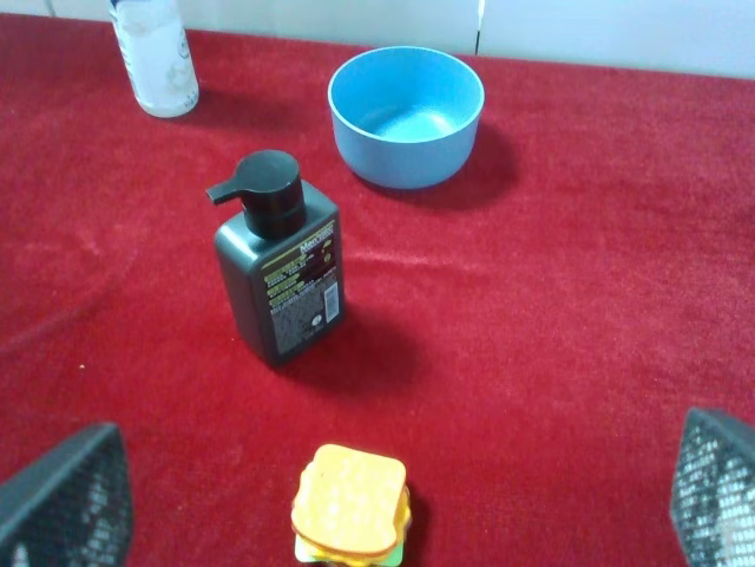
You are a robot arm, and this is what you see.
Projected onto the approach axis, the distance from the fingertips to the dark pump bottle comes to 24 cm.
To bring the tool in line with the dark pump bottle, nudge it left.
